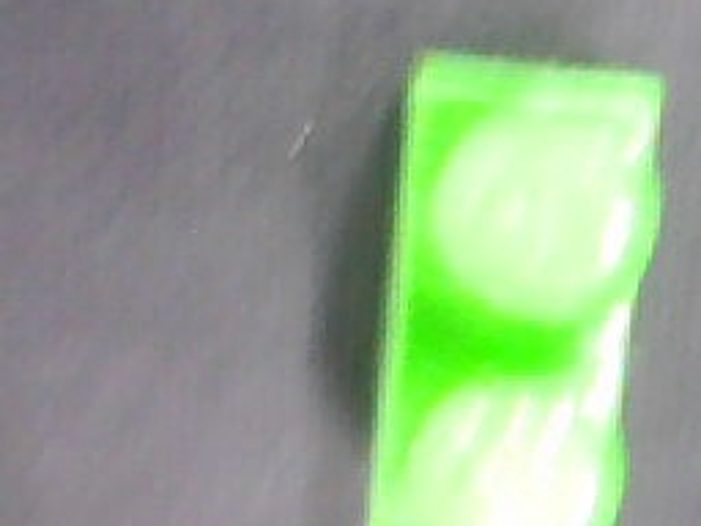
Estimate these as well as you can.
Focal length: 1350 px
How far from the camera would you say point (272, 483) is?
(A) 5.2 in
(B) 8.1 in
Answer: B
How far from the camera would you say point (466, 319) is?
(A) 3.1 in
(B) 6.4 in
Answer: B
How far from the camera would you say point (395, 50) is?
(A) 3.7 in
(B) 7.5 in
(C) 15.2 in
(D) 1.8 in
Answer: B
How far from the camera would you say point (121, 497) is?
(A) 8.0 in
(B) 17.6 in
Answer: A
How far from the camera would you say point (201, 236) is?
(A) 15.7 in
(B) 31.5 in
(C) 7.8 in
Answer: C
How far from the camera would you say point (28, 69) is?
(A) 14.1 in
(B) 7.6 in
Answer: B
